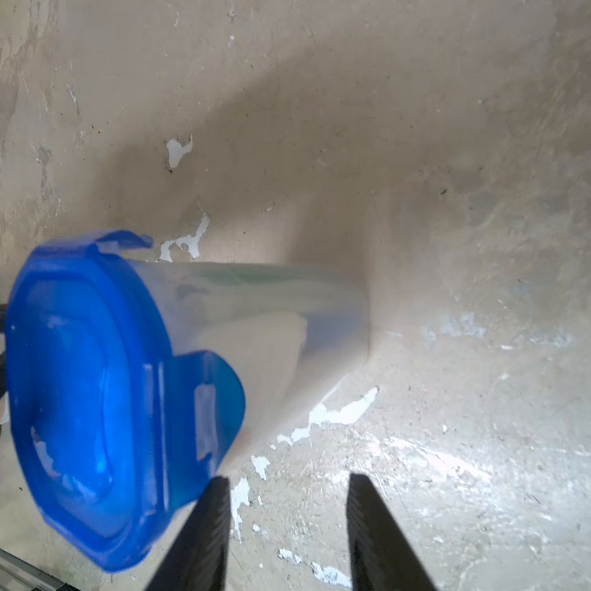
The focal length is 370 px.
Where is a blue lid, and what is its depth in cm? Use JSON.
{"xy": [126, 417], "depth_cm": 9.0}
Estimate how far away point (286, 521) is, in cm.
25.3
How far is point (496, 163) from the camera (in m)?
0.17
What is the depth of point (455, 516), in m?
0.19
